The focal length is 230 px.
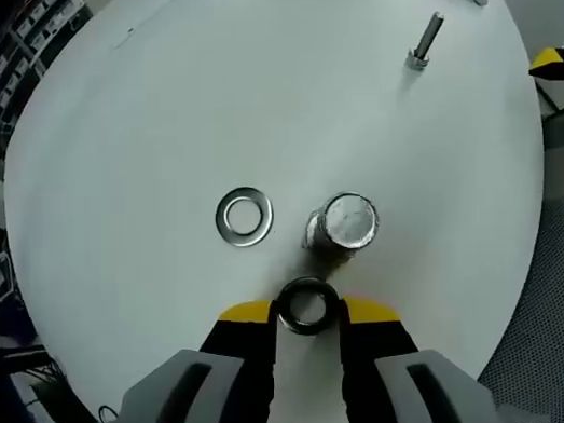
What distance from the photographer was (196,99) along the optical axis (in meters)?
0.16

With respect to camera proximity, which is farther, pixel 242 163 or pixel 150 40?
pixel 150 40

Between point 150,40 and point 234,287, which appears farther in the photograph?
point 150,40

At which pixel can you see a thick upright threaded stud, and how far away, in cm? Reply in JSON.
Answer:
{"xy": [342, 224], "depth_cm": 6.6}

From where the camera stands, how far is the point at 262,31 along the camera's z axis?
0.17 m

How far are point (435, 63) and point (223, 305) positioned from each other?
27.1cm

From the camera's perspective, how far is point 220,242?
140mm

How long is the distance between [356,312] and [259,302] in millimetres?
44

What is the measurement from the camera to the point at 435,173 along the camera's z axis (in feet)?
0.43

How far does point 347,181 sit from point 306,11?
0.20 m

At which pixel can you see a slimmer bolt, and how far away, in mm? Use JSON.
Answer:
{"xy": [423, 42], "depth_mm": 119}

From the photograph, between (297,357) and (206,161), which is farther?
(206,161)

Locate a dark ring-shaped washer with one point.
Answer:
(306,304)

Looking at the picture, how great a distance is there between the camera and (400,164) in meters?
0.14

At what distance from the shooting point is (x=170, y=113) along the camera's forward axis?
164 mm

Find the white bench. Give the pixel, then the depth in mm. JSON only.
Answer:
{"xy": [270, 67], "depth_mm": 161}

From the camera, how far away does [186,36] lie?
188mm

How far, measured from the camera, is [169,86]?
0.17 m

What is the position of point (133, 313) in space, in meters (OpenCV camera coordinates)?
(-0.119, 0.080, 0.138)

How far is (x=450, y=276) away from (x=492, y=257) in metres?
0.05

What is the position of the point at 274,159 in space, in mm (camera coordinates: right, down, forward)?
(-5, -34, 145)
